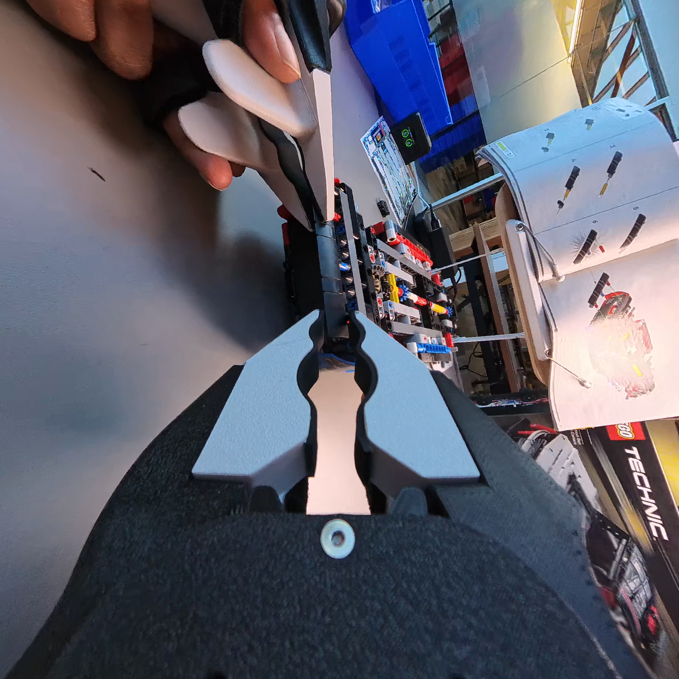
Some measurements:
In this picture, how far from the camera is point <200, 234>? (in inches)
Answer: About 6.4in.
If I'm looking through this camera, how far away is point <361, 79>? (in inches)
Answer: About 19.0in.
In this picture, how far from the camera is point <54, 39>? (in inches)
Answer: About 4.8in.
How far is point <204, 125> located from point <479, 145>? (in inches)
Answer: About 212.3in.
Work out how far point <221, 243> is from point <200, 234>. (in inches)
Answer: About 0.5in.
